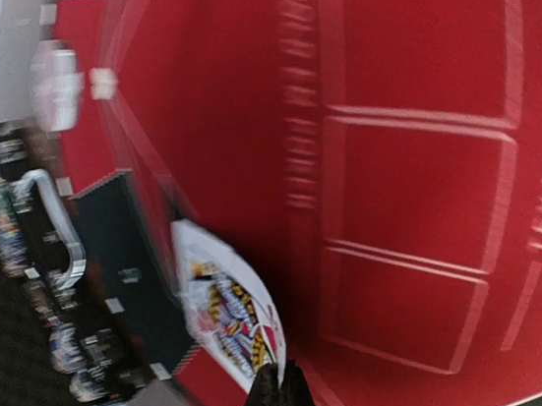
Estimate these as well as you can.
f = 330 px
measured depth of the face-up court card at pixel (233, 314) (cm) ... 12.2
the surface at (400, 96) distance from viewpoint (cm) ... 7.3
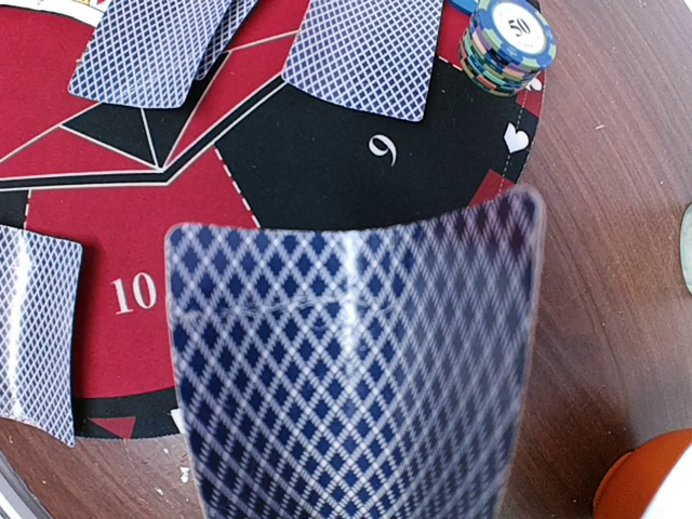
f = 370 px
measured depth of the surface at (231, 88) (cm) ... 13.3
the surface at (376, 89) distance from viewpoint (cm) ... 14.1
